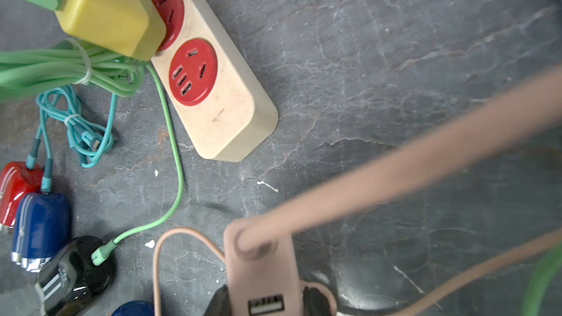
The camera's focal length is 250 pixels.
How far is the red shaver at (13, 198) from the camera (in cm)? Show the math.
Physical size ≈ 7.0 cm
Endpoints: (2, 231), (25, 166)
Size in the image = √((25 - 2)² + (231 - 166)²) = 69 px
Distance = focal length · physical size / size in the image = 250 · 7.0 / 69 = 25.4 cm
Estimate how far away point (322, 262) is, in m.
0.136
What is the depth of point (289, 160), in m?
0.147
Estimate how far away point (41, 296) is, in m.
0.213
